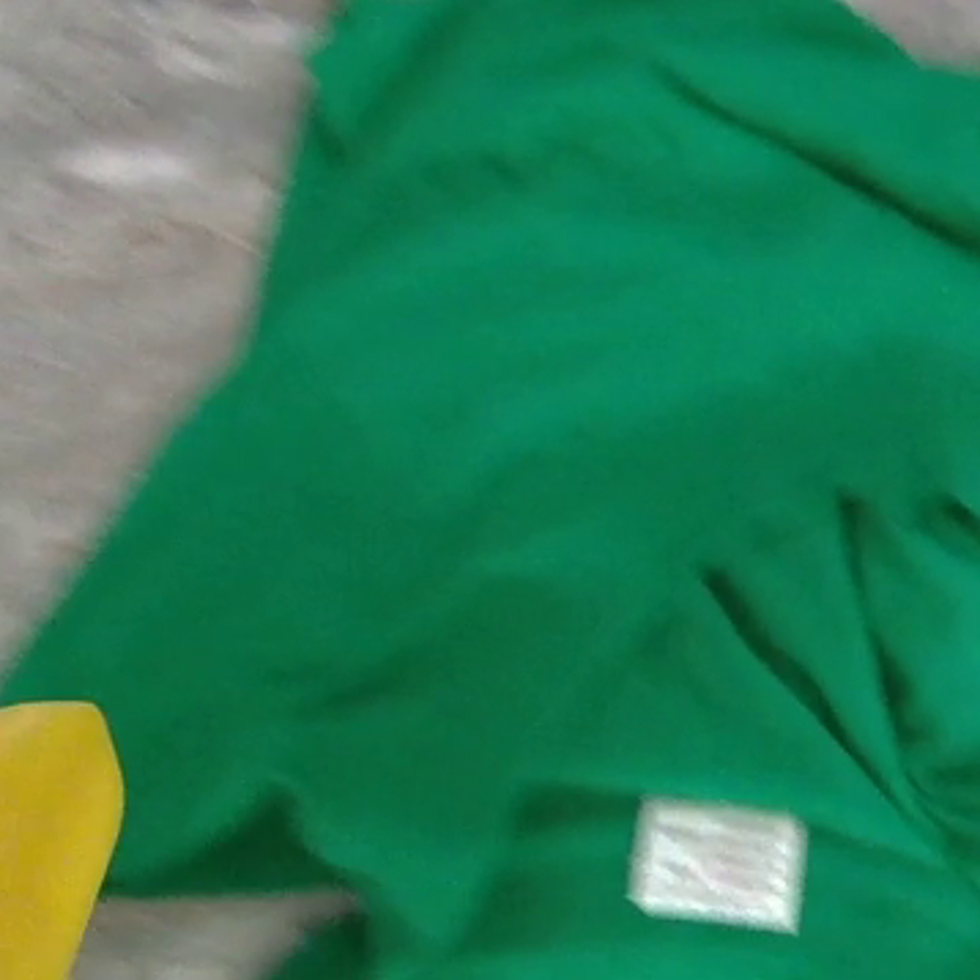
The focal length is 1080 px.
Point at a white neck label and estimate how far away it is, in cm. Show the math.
Location: (718, 858)
Edges: (634, 855), (803, 874)
Span in the image = sqrt((803 - 634)^2 + (874 - 855)^2) = 170 px
Physical span: about 3.4 cm
Distance from the camera = focal length * physical span / span in the image = 1080 * 3.4 / 170 = 21.6 cm
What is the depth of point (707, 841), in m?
0.21
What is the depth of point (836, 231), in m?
0.28
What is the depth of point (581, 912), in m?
0.21
